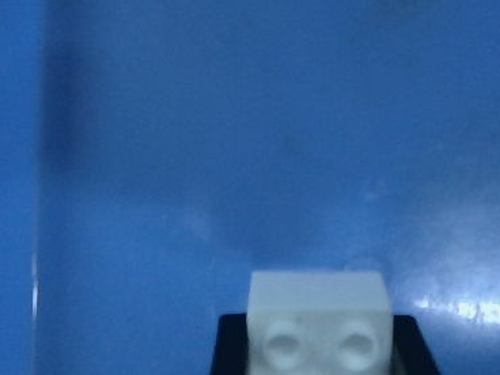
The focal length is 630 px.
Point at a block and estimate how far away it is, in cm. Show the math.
Pixel: (317, 324)
Opposite edges: (249, 353), (391, 354)
Size in pixels = √((391 − 249)² + (354 − 353)²) = 142 px
Physical size ≈ 3.1 cm
Distance from the camera = focal length × physical size / size in pixels = 630 × 3.1 / 142 = 13.8 cm
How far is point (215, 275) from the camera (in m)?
0.207
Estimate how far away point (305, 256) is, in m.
0.205
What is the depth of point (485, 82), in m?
0.198
